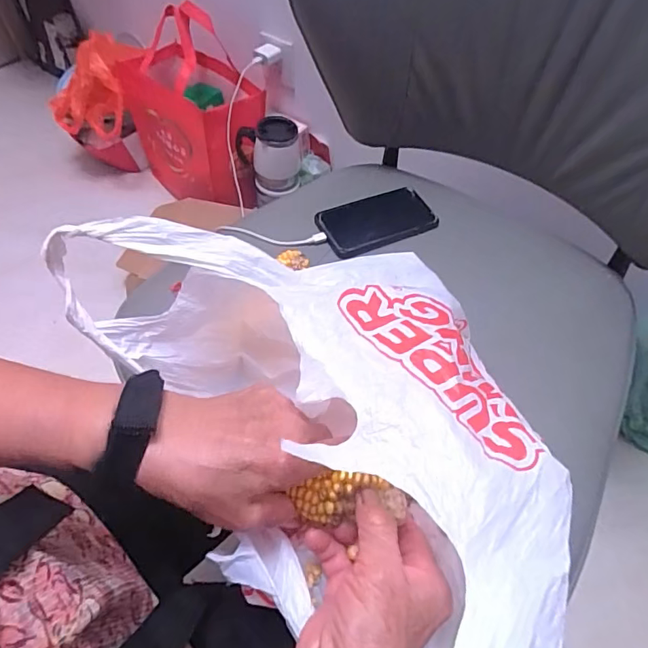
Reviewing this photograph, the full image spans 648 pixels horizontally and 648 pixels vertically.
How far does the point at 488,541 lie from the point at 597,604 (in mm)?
679

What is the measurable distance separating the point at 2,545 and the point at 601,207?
563 mm

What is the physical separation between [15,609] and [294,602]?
14.9 centimetres

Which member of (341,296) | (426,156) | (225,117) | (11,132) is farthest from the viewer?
(11,132)

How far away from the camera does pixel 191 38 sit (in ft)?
3.321

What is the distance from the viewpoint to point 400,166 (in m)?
0.646

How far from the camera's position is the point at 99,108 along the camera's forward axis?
1.128m

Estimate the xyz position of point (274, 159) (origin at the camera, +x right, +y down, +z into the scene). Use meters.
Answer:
(-0.104, -0.347, 1.016)

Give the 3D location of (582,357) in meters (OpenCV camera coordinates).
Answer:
(0.253, 0.033, 0.470)

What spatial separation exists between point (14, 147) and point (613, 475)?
173.7 cm

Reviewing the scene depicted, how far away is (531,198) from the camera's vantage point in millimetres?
570

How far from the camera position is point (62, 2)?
4.463 feet

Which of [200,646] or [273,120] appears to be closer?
[200,646]

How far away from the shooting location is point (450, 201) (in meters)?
0.594

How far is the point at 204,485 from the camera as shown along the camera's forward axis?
0.252 metres

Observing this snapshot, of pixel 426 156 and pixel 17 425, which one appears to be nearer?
pixel 17 425

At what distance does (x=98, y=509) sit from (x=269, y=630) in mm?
184

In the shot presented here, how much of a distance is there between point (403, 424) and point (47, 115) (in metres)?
1.677

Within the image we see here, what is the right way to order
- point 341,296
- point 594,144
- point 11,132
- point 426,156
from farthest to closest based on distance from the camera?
1. point 11,132
2. point 426,156
3. point 594,144
4. point 341,296

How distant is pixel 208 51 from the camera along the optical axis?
3.370 ft

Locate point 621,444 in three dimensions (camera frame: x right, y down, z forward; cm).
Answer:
(53.1, 21.5, 85.7)

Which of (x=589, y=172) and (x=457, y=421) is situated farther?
(x=589, y=172)

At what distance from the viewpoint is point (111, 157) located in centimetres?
120.0
